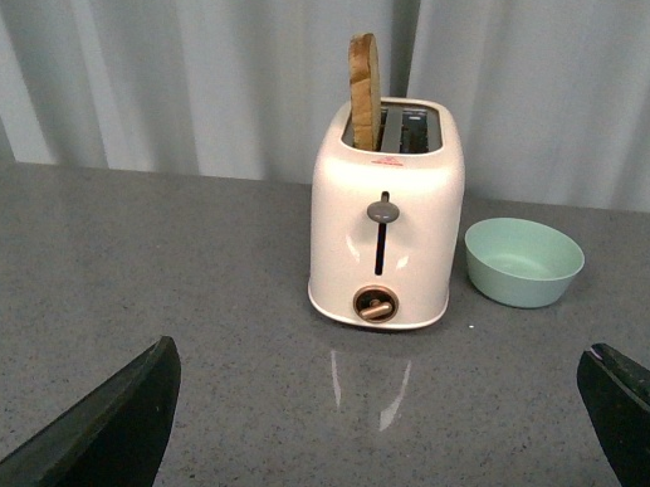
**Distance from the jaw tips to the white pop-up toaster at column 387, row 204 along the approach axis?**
259mm

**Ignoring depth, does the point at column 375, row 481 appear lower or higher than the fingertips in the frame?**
lower

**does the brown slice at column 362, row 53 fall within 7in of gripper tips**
no

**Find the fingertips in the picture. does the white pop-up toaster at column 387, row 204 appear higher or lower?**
higher

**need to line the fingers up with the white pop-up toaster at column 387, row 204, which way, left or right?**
right

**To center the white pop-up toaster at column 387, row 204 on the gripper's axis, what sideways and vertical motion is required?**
right 34mm, down 84mm

